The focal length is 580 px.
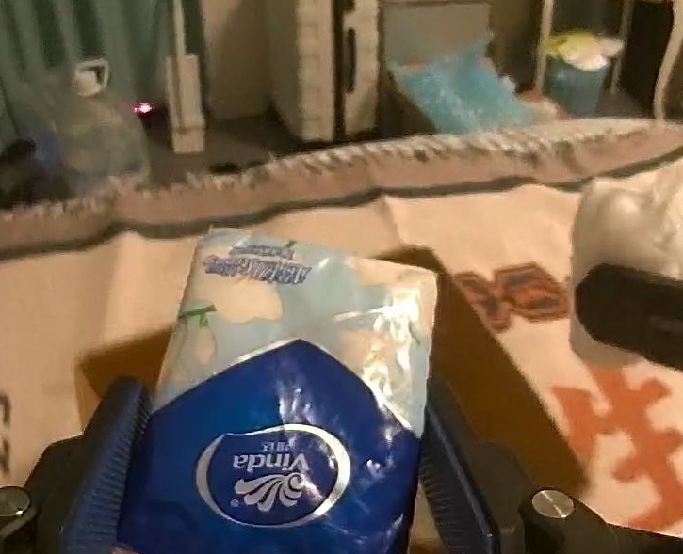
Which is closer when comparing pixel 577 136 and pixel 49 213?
pixel 49 213

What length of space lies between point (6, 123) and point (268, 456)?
2.243 m

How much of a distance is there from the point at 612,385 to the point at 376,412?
380 millimetres

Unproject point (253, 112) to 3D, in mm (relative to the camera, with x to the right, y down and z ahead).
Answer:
(-330, -631, 2149)

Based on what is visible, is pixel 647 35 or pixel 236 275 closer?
pixel 236 275

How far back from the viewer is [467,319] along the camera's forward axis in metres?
0.327

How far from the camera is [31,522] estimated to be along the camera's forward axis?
0.069 m

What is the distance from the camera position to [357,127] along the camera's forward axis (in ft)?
6.114

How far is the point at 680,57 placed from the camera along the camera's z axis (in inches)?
80.82

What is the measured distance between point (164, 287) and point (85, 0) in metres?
1.763

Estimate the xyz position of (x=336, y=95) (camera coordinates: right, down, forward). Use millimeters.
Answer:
(-8, -571, 1773)

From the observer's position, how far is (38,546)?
0.217 feet

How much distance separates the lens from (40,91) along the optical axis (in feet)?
5.428

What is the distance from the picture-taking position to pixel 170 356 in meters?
0.108

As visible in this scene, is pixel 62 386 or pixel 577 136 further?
pixel 577 136

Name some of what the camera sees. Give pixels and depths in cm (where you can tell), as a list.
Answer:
- wad [630, 224]
- open cardboard box [508, 412]: 30.7 cm

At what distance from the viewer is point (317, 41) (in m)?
1.636

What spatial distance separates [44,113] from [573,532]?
1.930 metres
